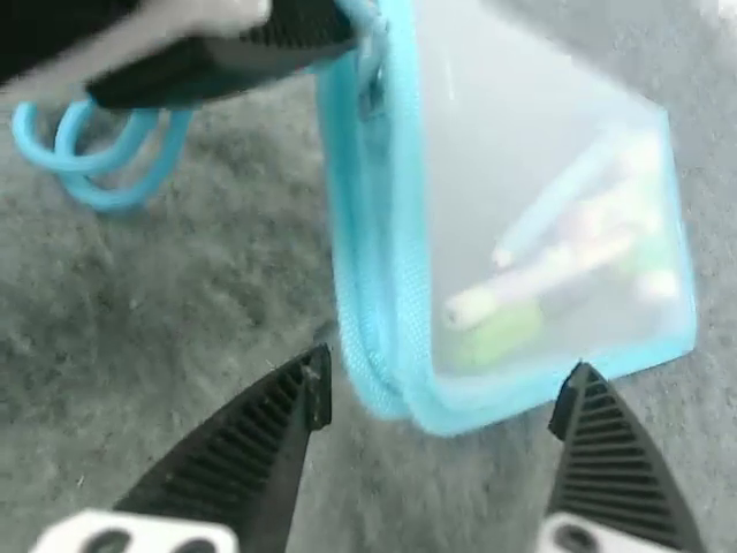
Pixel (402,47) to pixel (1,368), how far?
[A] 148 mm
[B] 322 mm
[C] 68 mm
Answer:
A
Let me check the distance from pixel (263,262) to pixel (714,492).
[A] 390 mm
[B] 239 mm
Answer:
B
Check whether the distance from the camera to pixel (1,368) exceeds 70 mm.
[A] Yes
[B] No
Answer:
A
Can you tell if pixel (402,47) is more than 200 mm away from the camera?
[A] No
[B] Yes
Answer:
A
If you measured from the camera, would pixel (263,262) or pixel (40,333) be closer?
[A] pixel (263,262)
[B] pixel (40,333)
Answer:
B
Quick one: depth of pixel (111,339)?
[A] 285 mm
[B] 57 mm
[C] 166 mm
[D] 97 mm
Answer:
C
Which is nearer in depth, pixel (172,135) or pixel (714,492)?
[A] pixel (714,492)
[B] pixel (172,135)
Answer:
B
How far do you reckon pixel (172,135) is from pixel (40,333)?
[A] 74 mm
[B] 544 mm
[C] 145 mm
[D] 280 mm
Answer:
A
